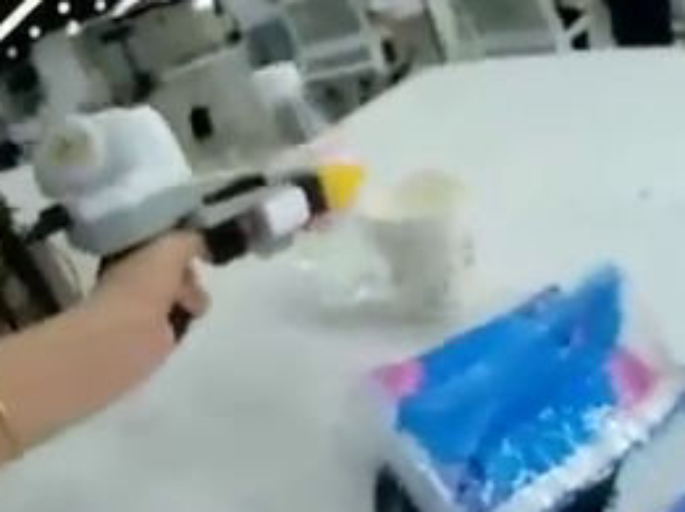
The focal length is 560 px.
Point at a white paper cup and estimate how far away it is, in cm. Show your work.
Pixel: (418, 232)
Endpoints: (385, 260), (466, 224)
Apparent size = sqrt((466 - 385)**2 + (260 - 224)**2) = 89 px
Real size ~ 5.4 cm
Distance = focal length * real size / apparent size = 560 * 5.4 / 89 = 34.0 cm
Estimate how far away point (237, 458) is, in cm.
31.2
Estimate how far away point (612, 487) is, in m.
0.189
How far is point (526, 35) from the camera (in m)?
1.997
